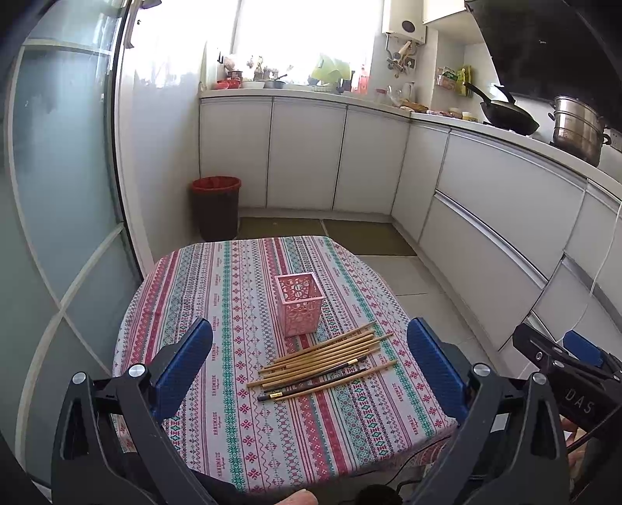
1. Please tell me the depth of point (302, 47) as seen from the camera. I need it in inches. Reply in plain English.
Looking through the camera, point (302, 47) is about 51.6 inches away.
2. depth check: point (243, 206) vs point (289, 256), which is farther
Reply in plain English.
Between point (289, 256) and point (243, 206), the one that lies farther from the camera is point (243, 206).
3. Tell me which of point (123, 222) and point (473, 186) is more distant from the lens. Reply in plain English.
Out of point (123, 222) and point (473, 186), the one further from the camera is point (473, 186).
